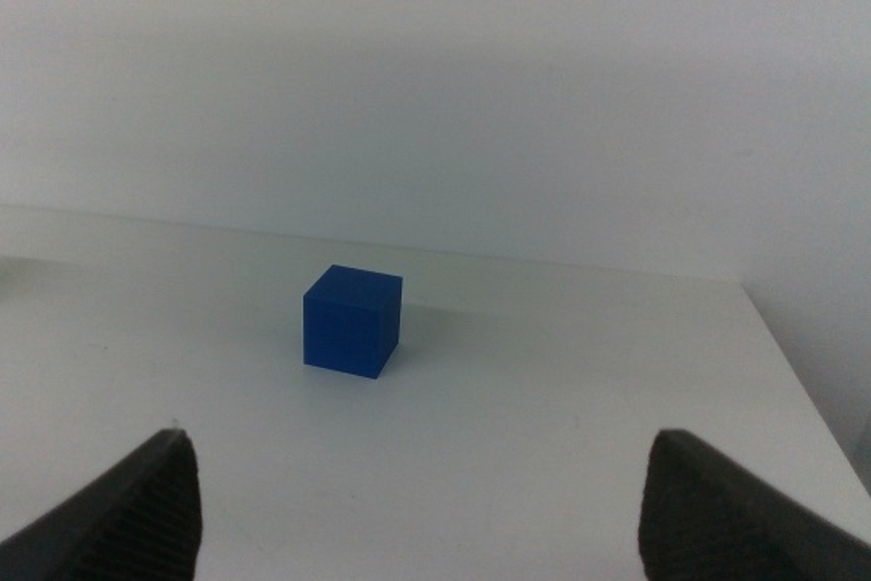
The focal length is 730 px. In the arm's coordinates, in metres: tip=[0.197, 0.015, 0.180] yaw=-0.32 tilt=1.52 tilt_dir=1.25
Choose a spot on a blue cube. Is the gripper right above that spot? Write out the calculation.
Blue cube: at (350, 320)
Going straight down, the gripper lands: below the picture
Error right in the picture ≈ -0.021 m
Error up in the picture ≈ 0.308 m
Picture right, in the arm's axes = (cos(yaw), sin(yaw)) = (cos(-0.32), sin(-0.32)) = (0.949, -0.315)
Picture up, in the arm's axes = (-sin(yaw), cos(yaw)) = (0.315, 0.949)
Move = error right * picture right + error up * picture up = -0.021 * (0.949, -0.315) + 0.308 * (0.315, 0.949) = (0.077, 0.299) m
Target = tip + move = (0.197, 0.015) + (0.077, 0.299) = (0.274, 0.314) m
Length of the move = sqrt(0.077^2 + 0.299^2) = 0.309 m
Lined up (within 0.02 m)? 0.309 >= 0.02, so no
